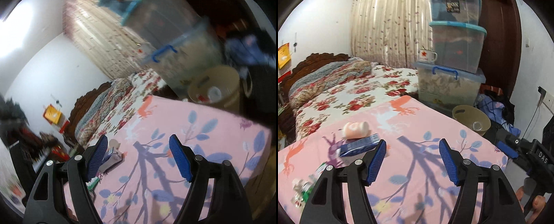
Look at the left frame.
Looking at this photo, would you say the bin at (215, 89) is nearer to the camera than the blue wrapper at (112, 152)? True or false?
True
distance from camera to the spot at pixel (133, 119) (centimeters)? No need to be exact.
58
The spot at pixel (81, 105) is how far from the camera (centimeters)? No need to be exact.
222
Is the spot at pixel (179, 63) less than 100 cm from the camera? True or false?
True
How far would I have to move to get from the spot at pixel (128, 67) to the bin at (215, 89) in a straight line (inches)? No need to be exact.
69
